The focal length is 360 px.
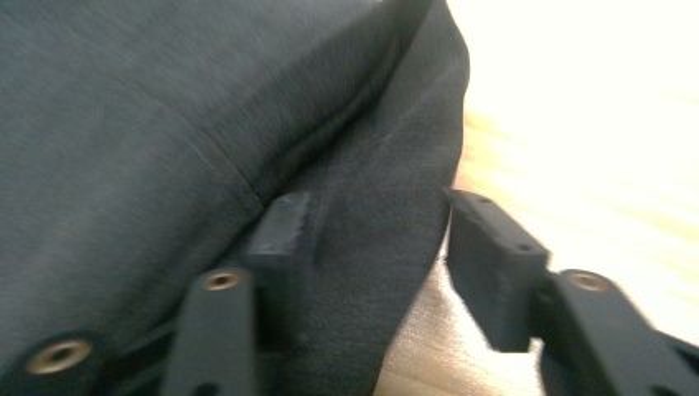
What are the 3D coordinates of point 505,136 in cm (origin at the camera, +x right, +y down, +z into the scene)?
(6.4, -2.5, 14.6)

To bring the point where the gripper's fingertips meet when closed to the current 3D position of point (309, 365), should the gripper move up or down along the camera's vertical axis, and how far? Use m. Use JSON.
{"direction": "down", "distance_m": 0.034}

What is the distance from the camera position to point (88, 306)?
0.077m

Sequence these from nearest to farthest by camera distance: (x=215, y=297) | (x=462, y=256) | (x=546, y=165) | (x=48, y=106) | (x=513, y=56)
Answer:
1. (x=215, y=297)
2. (x=462, y=256)
3. (x=48, y=106)
4. (x=546, y=165)
5. (x=513, y=56)

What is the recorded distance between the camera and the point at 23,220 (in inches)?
3.97

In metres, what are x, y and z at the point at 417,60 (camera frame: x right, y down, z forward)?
(0.022, -0.043, 0.112)

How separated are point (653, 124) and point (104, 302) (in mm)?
195

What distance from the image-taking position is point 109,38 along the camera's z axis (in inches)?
4.71

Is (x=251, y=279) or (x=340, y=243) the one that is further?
(x=340, y=243)

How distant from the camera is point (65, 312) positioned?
0.244ft

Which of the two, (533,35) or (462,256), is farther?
(533,35)

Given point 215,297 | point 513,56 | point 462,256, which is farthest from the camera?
point 513,56

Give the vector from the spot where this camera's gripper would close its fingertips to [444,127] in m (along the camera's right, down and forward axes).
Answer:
(0.021, -0.029, 0.001)

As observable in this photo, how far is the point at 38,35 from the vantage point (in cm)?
12.2

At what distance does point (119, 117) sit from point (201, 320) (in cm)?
8.0

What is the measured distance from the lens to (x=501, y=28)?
0.168 meters

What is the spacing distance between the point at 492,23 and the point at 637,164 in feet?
0.290

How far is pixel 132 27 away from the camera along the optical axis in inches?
4.72

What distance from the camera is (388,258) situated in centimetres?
9.8

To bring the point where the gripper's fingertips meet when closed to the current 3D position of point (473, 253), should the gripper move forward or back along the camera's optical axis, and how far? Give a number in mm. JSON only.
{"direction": "back", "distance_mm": 29}

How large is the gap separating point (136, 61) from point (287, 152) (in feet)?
0.190

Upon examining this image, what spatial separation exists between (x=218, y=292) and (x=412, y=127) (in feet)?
0.235

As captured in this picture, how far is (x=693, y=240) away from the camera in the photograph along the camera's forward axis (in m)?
0.124

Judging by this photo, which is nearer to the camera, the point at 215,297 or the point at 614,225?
the point at 215,297

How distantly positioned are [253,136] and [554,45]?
14.5 centimetres

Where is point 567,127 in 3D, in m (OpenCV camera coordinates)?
(0.089, -0.028, 0.145)

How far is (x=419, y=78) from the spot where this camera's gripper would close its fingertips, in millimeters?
46
